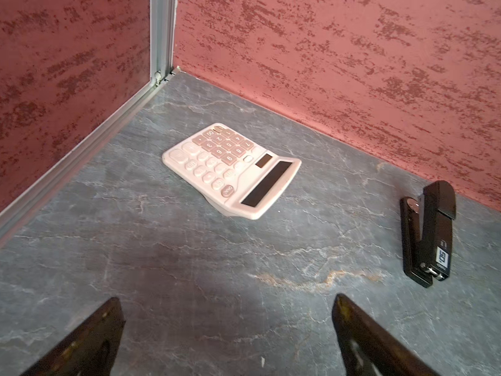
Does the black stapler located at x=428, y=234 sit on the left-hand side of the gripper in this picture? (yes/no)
no
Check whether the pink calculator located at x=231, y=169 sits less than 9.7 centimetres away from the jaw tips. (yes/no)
no
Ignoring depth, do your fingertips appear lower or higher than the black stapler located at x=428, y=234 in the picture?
lower
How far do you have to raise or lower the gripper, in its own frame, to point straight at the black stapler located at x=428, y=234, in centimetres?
down by 8.9 centimetres
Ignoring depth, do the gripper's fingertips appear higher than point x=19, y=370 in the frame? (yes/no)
yes
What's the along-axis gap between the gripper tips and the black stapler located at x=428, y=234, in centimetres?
15.8 centimetres
